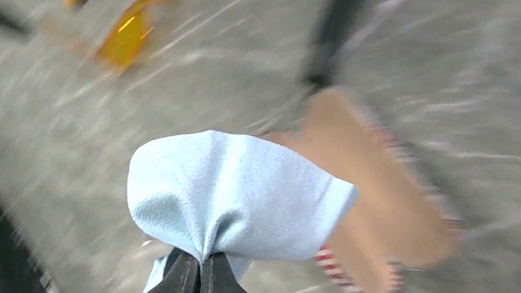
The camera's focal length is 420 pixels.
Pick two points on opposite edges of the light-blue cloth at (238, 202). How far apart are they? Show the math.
Actual span ≈ 7.7 cm
Edge pixels: (136, 150), (322, 245)
Span in pixels = √((322 - 136)² + (245 - 150)²) = 209 px
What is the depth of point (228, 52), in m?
0.41
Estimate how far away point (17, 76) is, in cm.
49.1
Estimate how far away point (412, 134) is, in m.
0.35
